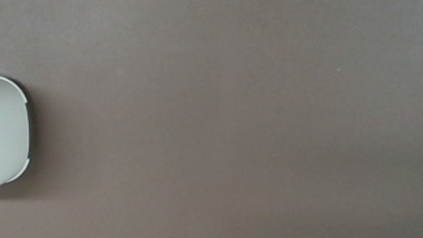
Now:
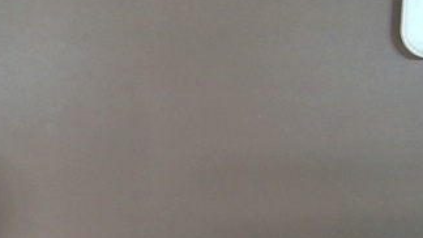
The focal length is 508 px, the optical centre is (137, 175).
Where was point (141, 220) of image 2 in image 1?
[206, 170]
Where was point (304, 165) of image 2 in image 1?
[382, 124]
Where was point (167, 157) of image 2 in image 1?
[238, 108]
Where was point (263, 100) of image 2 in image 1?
[343, 52]
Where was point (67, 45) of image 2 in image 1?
out of view
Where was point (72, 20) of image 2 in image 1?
out of view
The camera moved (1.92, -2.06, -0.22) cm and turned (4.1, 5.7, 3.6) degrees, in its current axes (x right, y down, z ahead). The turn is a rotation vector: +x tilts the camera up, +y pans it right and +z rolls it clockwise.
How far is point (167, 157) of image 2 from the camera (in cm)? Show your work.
Same point in image 1: (238, 108)
Lens distortion: small
Without the rotation = (238, 108) rotated by (-4.1, -5.7, -3.6) degrees = (183, 141)
Disparity in x = 183 − 167 = 16 px
Pixels from centre = 183 − 137 = 46 px
Depth = (focal length × move right − pixels from centre × move ahead) / disparity = (508 × 1.92 − 46 × (-0.22)) / 16 = (975.36 − (-10.12)) / 16 = 985.48 / 16 = 61.6 cm
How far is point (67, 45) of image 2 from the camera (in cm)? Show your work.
Same point in image 1: out of view, so can't triangulate
Depth by eye ≈ 60.9 cm
